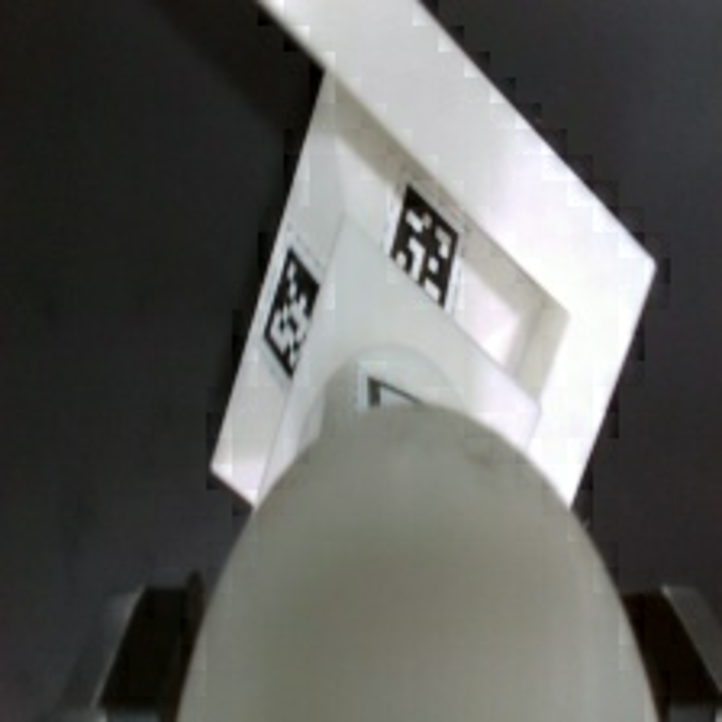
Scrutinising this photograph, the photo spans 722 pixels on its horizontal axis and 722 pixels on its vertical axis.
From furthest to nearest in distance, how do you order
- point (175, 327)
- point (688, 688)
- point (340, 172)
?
1. point (175, 327)
2. point (340, 172)
3. point (688, 688)

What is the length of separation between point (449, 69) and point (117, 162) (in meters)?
0.113

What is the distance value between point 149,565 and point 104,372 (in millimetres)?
45

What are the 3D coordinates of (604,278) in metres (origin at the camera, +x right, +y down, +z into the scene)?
(0.074, -0.013, 0.159)

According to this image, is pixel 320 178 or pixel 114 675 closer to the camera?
pixel 114 675

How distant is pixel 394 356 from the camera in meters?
0.122

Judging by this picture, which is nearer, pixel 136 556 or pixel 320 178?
pixel 320 178

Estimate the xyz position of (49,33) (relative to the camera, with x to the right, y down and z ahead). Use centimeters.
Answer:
(-10.4, -6.0, 16.8)

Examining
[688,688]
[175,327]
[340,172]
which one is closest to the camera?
[688,688]

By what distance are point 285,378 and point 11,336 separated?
100mm

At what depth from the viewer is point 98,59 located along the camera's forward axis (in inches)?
6.68

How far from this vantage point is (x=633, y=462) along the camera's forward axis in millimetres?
199

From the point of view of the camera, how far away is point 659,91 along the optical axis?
0.591ft

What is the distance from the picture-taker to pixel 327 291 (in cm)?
12.0

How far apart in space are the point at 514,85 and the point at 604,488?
95 mm

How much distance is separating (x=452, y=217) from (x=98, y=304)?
12.5 cm

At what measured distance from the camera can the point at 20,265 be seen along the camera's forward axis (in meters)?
0.178

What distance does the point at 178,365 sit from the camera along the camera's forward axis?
18.5 centimetres

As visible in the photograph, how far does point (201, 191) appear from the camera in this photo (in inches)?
6.97

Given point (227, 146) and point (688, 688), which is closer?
point (688, 688)

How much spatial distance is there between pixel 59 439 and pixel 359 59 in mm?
134

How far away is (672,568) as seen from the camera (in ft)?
0.676

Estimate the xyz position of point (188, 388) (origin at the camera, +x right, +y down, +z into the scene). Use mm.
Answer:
(-65, 7, 186)
